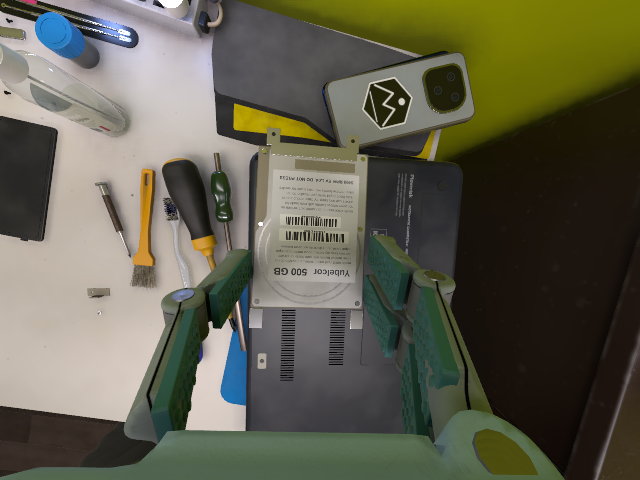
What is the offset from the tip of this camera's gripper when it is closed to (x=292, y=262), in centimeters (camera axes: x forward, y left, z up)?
(1.4, 1.1, 0.7)

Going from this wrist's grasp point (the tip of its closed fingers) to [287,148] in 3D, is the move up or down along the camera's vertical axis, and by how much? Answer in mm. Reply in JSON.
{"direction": "up", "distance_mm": 78}

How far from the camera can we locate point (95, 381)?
282 millimetres

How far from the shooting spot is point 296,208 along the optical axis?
14.4 centimetres

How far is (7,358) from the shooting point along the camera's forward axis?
0.896ft

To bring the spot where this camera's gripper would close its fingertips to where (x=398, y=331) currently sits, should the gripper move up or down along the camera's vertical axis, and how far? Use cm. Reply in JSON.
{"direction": "down", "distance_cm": 2.2}

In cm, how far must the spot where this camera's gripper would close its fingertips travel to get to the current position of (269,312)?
16.5

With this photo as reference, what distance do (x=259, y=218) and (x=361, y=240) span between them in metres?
0.065

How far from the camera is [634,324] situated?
0.682ft

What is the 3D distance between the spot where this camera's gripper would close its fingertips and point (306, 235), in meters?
0.028

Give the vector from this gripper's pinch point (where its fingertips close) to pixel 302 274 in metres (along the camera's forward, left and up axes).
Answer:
(0.014, 0.005, 0.000)

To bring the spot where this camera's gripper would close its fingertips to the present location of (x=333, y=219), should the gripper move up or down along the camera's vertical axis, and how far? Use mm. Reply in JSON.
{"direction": "up", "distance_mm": 34}

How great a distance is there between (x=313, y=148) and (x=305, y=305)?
98 millimetres

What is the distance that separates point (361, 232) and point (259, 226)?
0.064m

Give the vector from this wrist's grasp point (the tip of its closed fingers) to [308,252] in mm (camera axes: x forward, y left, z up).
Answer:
(15, 1, 13)

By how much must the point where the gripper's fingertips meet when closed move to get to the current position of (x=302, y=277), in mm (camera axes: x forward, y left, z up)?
(14, 5, -2)

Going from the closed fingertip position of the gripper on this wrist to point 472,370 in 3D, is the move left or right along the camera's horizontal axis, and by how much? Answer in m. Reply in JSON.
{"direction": "right", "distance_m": 0.042}

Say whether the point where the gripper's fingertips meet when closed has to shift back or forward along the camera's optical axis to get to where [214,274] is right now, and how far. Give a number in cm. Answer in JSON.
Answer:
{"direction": "back", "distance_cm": 2.1}

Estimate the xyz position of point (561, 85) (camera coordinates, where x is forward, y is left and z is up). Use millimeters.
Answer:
(292, -304, 195)

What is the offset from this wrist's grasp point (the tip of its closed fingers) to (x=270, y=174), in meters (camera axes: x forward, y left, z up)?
(0.014, 0.024, 0.061)
